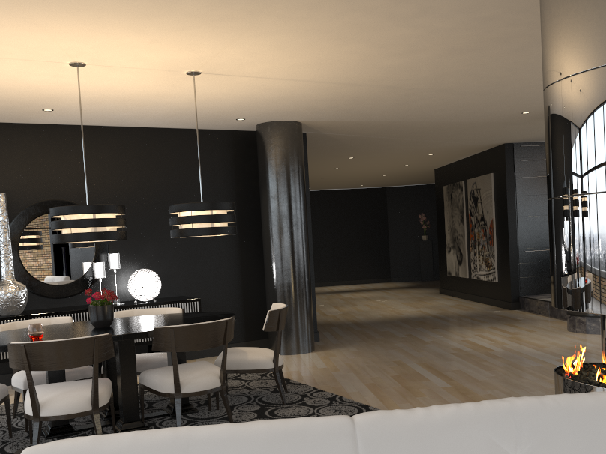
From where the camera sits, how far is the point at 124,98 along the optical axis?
621cm

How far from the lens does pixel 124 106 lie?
21.5 ft

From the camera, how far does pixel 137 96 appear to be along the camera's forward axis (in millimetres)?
6148

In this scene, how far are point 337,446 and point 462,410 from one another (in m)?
0.40

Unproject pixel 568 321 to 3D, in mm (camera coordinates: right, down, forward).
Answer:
(3362, 1193, 8305)

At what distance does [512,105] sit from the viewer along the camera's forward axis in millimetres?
7612

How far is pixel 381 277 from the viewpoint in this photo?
1894 cm

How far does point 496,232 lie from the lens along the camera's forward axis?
11.3 meters

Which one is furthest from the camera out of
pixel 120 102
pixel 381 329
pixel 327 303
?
pixel 327 303

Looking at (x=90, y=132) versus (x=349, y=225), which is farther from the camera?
(x=349, y=225)

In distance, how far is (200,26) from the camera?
170 inches

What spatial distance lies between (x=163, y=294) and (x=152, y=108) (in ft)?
7.23

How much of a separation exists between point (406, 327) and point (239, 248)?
114 inches

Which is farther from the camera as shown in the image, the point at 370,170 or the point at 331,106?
the point at 370,170

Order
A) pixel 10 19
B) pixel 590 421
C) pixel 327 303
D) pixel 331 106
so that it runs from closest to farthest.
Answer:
1. pixel 590 421
2. pixel 10 19
3. pixel 331 106
4. pixel 327 303

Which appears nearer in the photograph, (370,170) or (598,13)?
(598,13)

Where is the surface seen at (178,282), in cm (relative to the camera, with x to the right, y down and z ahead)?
(-147, 65, 777)

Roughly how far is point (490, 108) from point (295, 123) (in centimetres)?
225

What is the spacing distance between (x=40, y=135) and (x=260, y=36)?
3.58 m

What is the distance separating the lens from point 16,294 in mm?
6446

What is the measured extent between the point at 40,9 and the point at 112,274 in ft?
13.1

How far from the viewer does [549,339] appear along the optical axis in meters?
7.80

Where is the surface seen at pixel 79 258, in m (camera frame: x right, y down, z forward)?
(-2.44, 0.34, 7.24)
